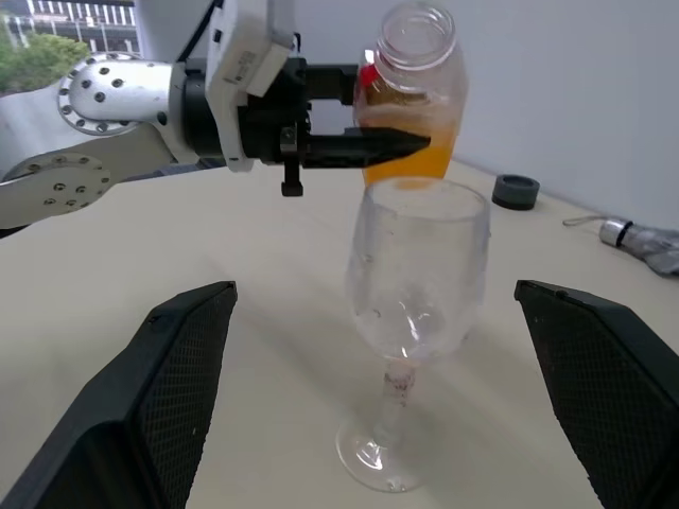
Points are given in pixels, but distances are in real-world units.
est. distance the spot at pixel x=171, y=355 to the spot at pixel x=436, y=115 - 22 cm
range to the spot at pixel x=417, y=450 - 28 cm
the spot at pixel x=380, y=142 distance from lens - 25 cm
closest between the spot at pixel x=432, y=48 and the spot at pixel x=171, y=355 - the spot at pixel x=171, y=355
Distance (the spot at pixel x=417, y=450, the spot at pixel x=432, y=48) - 25 cm
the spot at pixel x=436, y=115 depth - 24 cm
